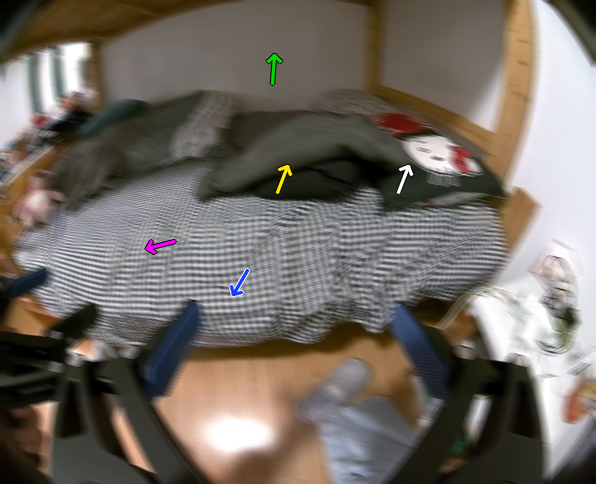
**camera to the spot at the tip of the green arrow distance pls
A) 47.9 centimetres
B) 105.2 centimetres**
B

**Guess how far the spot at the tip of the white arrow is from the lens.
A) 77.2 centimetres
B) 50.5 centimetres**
B

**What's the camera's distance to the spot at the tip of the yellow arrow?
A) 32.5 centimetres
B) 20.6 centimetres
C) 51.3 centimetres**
C

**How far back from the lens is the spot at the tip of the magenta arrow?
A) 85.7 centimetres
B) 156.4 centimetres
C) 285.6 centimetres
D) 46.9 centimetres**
D

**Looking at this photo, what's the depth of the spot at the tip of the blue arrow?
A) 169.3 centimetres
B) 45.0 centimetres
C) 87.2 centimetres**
B

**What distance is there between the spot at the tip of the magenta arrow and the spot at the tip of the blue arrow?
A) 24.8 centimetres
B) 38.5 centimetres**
A

